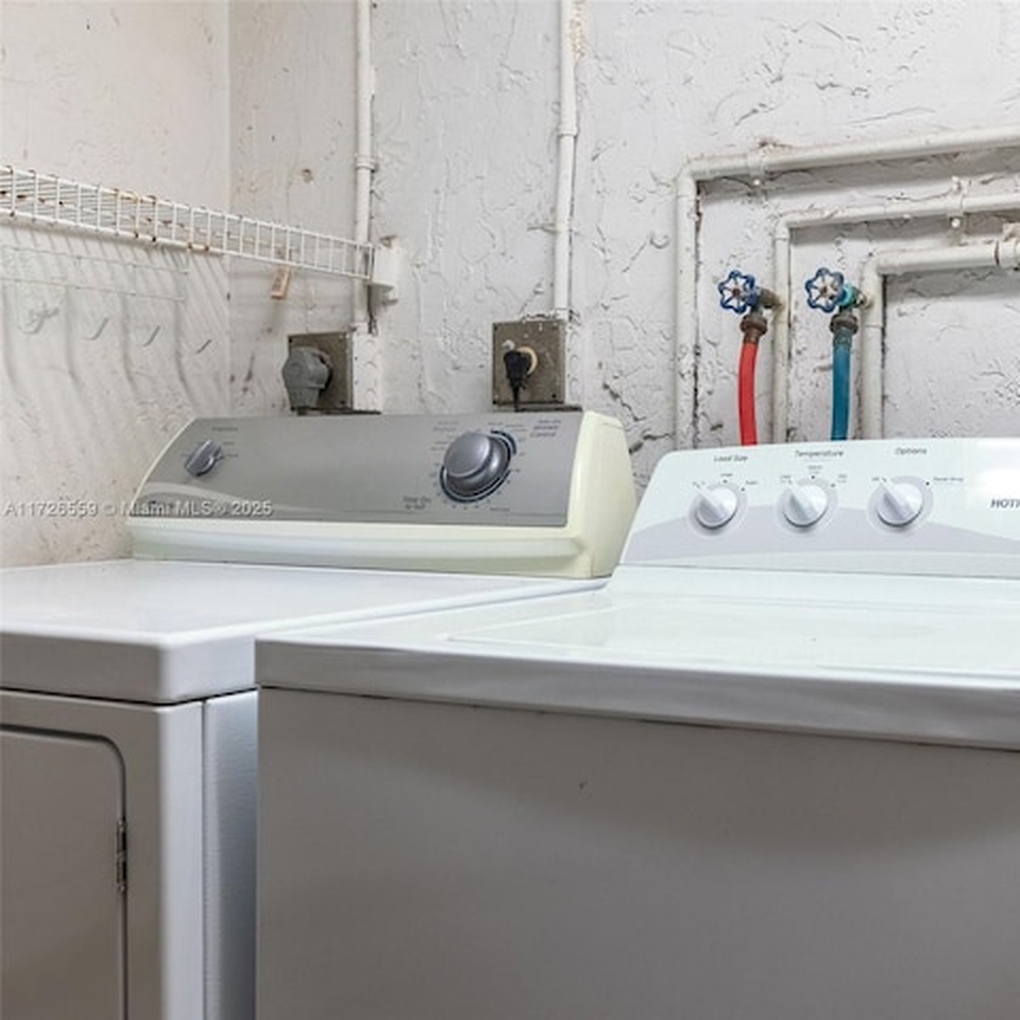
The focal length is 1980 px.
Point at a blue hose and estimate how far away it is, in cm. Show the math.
Location: (840, 385)
Edges: (840, 438), (842, 330)
Apparent span = sqrt((842 - 840)^2 + (438 - 330)^2) = 108 px
True span ≈ 11.0 cm
Depth = focal length * true span / apparent span = 1980 * 11.0 / 108 = 201.7 cm
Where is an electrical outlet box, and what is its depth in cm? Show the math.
Location: (547, 362)
Edges: (530, 319), (532, 406)
Apparent span = sqrt((532 - 530)^2 + (406 - 319)^2) = 87 px
True span ≈ 9.6 cm
Depth = focal length * true span / apparent span = 1980 * 9.6 / 87 = 218.5 cm
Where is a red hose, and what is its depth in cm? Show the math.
Location: (749, 389)
Edges: (746, 445), (749, 338)
Apparent span = sqrt((749 - 746)^2 + (445 - 338)^2) = 107 px
True span ≈ 11.0 cm
Depth = focal length * true span / apparent span = 1980 * 11.0 / 107 = 203.6 cm
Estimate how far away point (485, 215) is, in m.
2.286
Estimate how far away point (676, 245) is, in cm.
215.9
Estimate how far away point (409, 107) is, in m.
2.337
